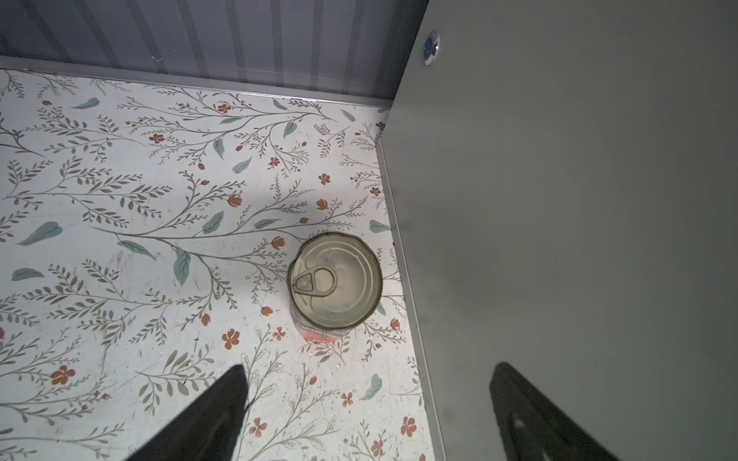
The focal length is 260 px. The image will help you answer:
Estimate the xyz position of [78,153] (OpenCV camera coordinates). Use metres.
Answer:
(-0.333, -0.083, 0.296)

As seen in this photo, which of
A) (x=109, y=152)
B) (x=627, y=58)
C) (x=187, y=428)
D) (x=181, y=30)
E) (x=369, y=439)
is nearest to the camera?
(x=187, y=428)

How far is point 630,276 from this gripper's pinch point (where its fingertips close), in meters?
0.117

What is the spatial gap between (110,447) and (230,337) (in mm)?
107

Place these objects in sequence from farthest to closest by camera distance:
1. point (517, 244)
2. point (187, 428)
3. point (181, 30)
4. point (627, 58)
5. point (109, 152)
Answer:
point (181, 30), point (109, 152), point (517, 244), point (627, 58), point (187, 428)

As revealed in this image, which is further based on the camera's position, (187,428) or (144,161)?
(144,161)

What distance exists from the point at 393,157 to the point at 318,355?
24.6 cm

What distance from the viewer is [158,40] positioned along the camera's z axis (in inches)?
14.18

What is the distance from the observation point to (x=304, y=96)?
0.422 m

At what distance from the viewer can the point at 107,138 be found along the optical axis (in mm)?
311

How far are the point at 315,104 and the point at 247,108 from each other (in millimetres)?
103

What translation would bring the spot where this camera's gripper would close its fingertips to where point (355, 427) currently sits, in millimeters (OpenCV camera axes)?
(-13, 129, 158)

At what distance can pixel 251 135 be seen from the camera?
1.193 ft

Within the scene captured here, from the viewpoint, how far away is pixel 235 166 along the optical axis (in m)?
0.338

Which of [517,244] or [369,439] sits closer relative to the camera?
[517,244]

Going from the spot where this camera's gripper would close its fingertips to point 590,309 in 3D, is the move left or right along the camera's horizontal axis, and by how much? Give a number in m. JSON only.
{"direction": "right", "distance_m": 0.108}

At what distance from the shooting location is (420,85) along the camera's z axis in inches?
10.70

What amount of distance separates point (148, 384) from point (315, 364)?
14.5 cm

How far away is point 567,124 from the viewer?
0.130 meters

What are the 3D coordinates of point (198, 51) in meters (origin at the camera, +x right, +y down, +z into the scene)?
(-0.251, -0.247, 0.379)

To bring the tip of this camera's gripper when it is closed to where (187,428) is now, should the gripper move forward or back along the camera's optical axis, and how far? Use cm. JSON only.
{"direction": "back", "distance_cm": 2.9}

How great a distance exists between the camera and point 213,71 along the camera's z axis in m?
0.406

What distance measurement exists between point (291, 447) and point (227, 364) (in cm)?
9.3

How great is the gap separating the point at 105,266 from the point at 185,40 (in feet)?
0.998

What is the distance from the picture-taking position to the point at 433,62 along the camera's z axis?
246 mm

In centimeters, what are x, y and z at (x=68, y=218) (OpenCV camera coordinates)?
(-31.1, -1.3, 26.7)

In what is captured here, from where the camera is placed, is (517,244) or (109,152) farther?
(109,152)
